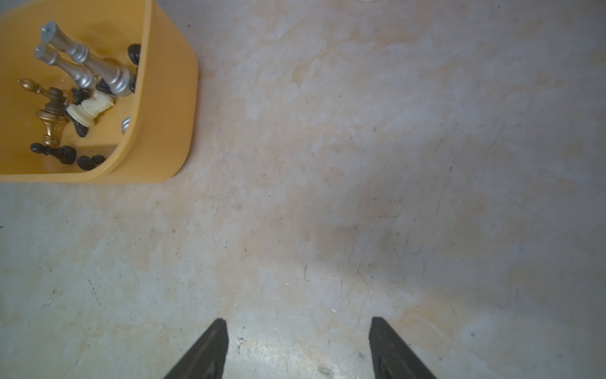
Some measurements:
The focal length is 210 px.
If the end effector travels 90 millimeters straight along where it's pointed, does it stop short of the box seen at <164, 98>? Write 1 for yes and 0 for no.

1

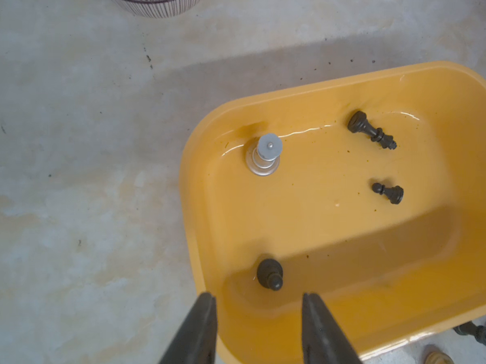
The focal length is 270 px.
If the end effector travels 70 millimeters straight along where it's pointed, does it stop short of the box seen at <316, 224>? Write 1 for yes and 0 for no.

1

